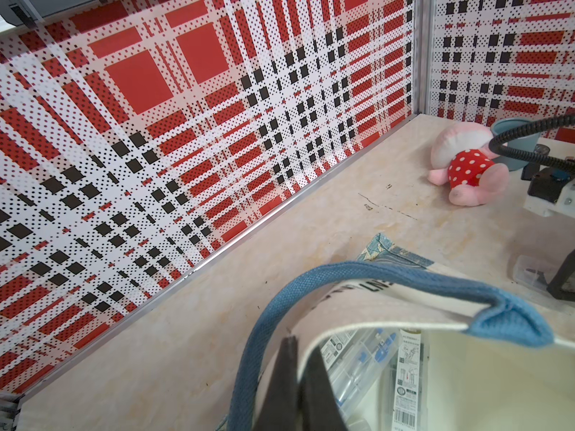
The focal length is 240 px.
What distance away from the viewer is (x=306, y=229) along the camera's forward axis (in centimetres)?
55.0

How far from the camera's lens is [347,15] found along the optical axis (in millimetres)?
533

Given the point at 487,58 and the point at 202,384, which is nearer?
the point at 202,384

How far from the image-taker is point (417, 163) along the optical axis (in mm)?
582

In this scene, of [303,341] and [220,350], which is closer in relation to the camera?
[303,341]

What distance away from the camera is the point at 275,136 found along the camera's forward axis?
580 mm

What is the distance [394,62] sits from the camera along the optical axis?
2.159ft

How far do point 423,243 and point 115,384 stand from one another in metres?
0.597

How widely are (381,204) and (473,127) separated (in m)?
0.219

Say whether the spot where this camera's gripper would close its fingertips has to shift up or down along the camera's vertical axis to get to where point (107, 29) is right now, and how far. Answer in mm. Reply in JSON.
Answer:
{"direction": "up", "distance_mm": 301}

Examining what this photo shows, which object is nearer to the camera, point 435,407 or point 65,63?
point 435,407

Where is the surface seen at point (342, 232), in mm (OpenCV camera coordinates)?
(116, 34, 505)

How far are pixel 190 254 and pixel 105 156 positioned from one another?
0.267m

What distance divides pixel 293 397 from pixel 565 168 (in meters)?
0.377

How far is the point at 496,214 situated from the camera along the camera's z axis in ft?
1.371

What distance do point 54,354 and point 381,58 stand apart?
100.0 centimetres

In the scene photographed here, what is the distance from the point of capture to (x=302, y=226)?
562 millimetres

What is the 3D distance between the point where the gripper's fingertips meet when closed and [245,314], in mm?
382

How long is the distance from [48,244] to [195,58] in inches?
15.71

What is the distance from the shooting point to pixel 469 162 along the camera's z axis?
43.4 centimetres

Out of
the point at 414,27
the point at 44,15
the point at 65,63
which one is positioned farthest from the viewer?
the point at 414,27

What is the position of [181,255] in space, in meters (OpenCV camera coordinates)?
(-0.253, 0.089, 0.591)

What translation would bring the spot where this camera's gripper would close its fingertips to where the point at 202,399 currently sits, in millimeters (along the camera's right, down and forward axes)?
(-132, 212, 278)

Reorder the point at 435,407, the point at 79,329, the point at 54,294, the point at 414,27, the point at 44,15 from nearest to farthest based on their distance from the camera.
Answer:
1. the point at 435,407
2. the point at 44,15
3. the point at 54,294
4. the point at 79,329
5. the point at 414,27

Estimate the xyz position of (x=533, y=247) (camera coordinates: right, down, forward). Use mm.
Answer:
(382, 46, 361)

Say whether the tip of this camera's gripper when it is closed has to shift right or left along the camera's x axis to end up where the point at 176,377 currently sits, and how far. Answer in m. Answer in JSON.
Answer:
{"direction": "left", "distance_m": 0.188}

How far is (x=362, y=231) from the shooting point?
490mm
